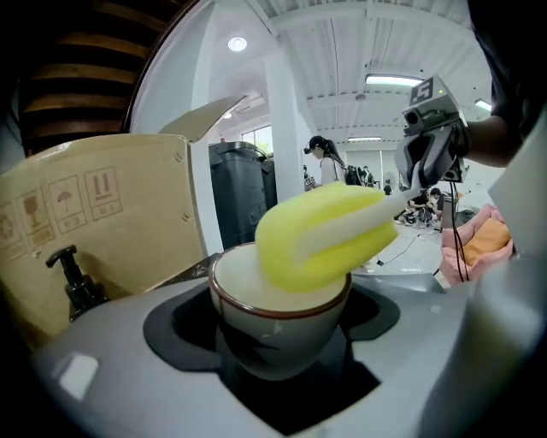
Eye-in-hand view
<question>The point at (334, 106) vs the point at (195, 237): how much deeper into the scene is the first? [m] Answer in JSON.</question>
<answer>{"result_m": 1.845}</answer>
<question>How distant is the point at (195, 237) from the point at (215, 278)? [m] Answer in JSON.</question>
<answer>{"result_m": 0.255}</answer>
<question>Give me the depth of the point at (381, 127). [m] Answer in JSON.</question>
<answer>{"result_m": 2.937}</answer>
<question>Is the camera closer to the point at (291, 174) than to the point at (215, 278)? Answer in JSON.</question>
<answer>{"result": false}</answer>
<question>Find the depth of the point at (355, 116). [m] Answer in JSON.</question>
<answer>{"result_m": 2.693}</answer>
